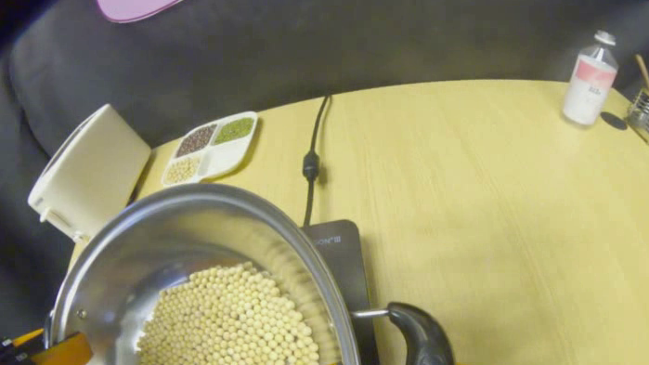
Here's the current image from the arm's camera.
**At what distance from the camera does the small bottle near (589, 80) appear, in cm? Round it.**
Its depth is about 27 cm.

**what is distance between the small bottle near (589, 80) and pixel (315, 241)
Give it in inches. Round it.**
Close to 17 in.

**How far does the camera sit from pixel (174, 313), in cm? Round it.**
Maybe 20 cm.

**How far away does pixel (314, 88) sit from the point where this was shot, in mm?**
Depth: 493 mm.

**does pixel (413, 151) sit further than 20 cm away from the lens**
yes

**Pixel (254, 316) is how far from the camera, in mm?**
It's 190 mm away.

